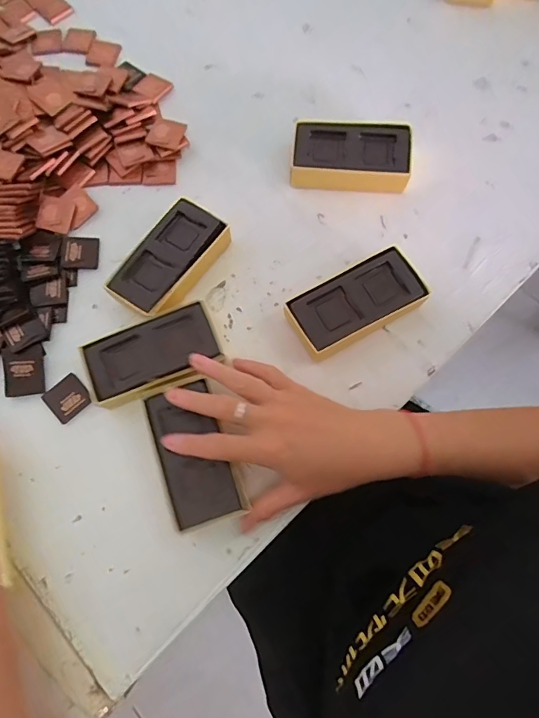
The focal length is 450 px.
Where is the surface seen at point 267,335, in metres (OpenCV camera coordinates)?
(-0.002, -0.022, 0.413)

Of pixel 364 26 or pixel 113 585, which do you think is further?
pixel 364 26

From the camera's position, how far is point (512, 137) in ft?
1.54

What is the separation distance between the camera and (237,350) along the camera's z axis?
0.41m

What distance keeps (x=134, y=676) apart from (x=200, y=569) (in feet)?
0.29

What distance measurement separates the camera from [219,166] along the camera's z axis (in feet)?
1.55

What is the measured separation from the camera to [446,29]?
508 mm

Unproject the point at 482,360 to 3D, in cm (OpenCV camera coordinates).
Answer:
(55.7, 0.5, 117.5)

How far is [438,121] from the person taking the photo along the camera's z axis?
0.48 metres

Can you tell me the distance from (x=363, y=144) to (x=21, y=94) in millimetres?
364

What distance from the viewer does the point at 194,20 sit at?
0.54 metres

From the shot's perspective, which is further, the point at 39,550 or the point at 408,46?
the point at 408,46

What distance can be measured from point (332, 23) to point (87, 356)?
469 millimetres

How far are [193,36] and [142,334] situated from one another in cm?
38.7

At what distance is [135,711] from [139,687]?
0.04m

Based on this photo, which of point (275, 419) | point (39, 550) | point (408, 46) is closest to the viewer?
point (275, 419)

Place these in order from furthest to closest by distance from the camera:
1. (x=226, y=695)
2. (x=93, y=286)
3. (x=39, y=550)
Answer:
1. (x=226, y=695)
2. (x=93, y=286)
3. (x=39, y=550)

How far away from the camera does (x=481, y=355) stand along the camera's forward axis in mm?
1174

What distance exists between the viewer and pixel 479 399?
3.927ft

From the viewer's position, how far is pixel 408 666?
0.28m

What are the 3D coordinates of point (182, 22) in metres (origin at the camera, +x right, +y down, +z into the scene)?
(-0.104, -0.405, 0.540)

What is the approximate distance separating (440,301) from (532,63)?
32.8 cm
